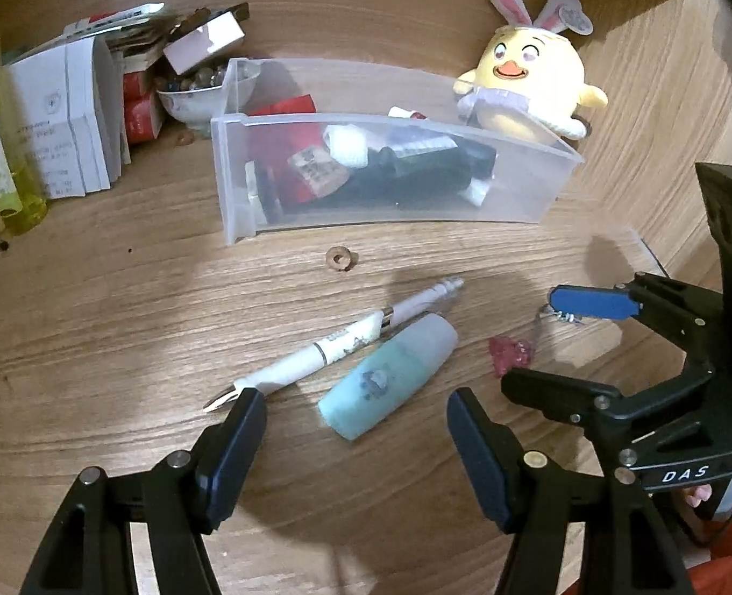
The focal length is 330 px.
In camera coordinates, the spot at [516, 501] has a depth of 0.06 m.
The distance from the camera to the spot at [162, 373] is 0.13 m.
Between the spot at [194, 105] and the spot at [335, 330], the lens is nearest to the spot at [335, 330].
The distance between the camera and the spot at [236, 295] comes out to 0.16 m.
